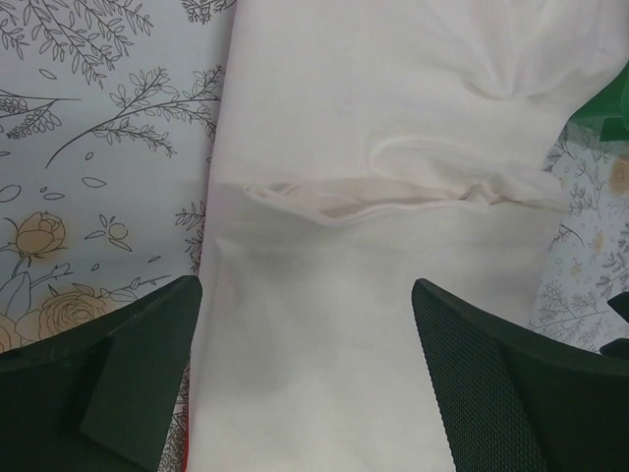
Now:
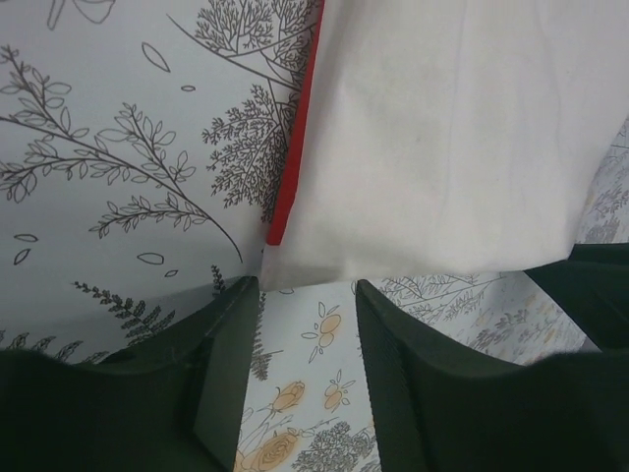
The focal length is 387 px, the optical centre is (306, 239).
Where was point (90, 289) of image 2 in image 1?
out of view
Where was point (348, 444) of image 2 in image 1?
out of view
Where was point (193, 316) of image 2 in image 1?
on the gripper
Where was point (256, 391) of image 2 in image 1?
out of view
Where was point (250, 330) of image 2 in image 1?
on the gripper
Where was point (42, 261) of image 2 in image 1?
out of view
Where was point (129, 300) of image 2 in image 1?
out of view
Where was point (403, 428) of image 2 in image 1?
on the gripper
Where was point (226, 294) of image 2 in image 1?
on the gripper
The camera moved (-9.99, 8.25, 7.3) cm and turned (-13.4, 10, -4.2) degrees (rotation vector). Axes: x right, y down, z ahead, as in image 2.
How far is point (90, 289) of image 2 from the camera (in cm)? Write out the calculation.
In image 1: out of view, so can't triangulate
Estimated depth: about 11.6 cm
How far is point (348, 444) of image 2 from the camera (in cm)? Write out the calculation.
In image 1: out of view, so can't triangulate
Estimated depth: about 26.0 cm
